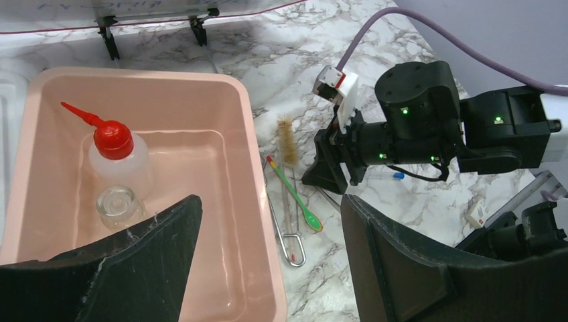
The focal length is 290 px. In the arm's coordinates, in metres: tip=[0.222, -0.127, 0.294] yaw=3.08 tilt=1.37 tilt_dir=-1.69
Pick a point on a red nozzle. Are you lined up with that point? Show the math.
Red nozzle: at (113, 135)
Spot straight below the gripper: (218, 273)
Error right in the picture ≈ -0.123 m
Error up in the picture ≈ 0.100 m
Picture right, in the arm's axes = (cos(yaw), sin(yaw)) = (cos(3.08), sin(3.08)) = (-0.998, 0.062)
Picture up, in the arm's axes = (-sin(yaw), cos(yaw)) = (-0.062, -0.998)
Move = error right × picture right + error up × picture up = -0.123 × (-0.998, 0.062) + 0.100 × (-0.062, -0.998) = (0.117, -0.107) m
New position = tip + move = (0.222, -0.127) + (0.117, -0.107) = (0.339, -0.234) m
Length of the move = √(0.117² + (-0.107)²) = 0.159 m
Lined up (within 0.02 m)? 0.159 ≥ 0.02, so no
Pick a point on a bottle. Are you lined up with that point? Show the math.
Bottle: at (119, 155)
Spot straight below the gripper: (218, 273)
Error right in the picture ≈ -0.120 m
Error up in the picture ≈ 0.092 m
Picture right, in the arm's axes = (cos(yaw), sin(yaw)) = (cos(3.08), sin(3.08)) = (-0.998, 0.062)
Picture up, in the arm's axes = (-sin(yaw), cos(yaw)) = (-0.062, -0.998)
Move = error right × picture right + error up × picture up = -0.120 × (-0.998, 0.062) + 0.092 × (-0.062, -0.998) = (0.114, -0.099) m
New position = tip + move = (0.222, -0.127) + (0.114, -0.099) = (0.336, -0.226) m
Length of the move = √(0.114² + (-0.099)²) = 0.151 m
Lined up (within 0.02 m)? 0.151 ≥ 0.02, so no
